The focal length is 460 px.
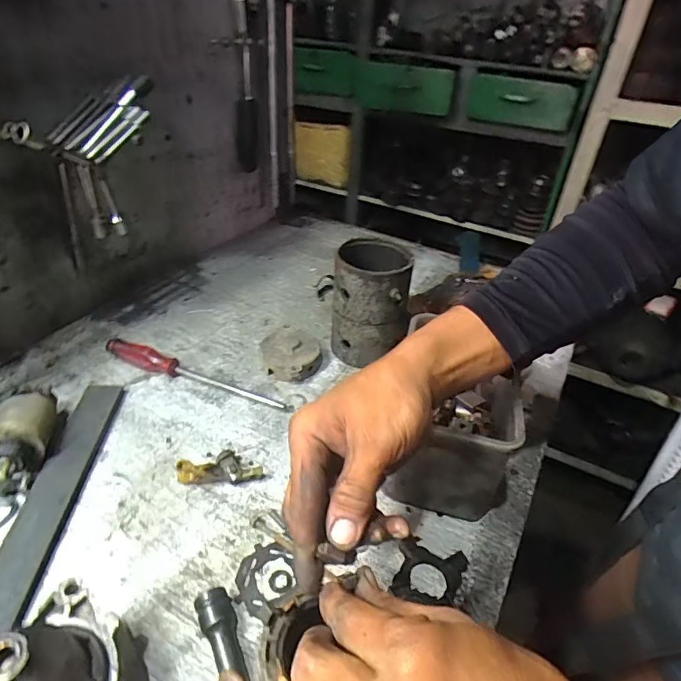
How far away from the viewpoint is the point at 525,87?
1191mm

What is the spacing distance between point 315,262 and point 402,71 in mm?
698

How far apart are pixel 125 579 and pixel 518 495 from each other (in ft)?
1.137

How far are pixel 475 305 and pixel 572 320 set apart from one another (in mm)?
74

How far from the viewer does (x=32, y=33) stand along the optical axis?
0.457 metres

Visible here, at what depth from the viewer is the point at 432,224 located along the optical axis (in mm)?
1548

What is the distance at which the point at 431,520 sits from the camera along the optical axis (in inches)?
16.14

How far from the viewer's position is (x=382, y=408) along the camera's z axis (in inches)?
10.70

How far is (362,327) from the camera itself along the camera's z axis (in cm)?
52.7

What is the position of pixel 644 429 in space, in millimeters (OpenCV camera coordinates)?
(872, 254, 1318)

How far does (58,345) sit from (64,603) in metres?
0.382

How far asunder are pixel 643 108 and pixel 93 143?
3.547 feet

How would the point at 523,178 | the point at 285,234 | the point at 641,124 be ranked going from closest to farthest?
1. the point at 285,234
2. the point at 641,124
3. the point at 523,178

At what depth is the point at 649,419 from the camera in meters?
1.300

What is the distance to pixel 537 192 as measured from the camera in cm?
139.0

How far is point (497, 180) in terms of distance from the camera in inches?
56.20

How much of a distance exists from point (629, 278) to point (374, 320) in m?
0.253

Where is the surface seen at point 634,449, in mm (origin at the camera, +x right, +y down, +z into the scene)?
(870, 322, 1363)

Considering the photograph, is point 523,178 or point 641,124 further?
point 523,178

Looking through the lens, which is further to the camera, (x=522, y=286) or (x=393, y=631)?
(x=522, y=286)

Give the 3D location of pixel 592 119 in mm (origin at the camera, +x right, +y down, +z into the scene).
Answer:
(543, -477, 993)

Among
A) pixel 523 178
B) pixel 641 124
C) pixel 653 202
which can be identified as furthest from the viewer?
pixel 523 178

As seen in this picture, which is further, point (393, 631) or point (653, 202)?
point (653, 202)
